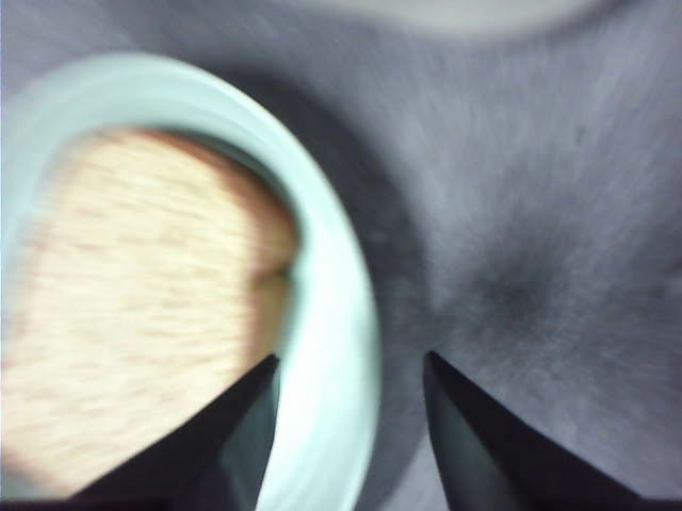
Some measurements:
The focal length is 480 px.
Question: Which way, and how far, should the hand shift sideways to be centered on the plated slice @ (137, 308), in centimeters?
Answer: Should be 7.6 cm to the left.

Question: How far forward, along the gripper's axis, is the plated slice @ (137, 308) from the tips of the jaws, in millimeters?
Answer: 48 mm in the pointing direction.

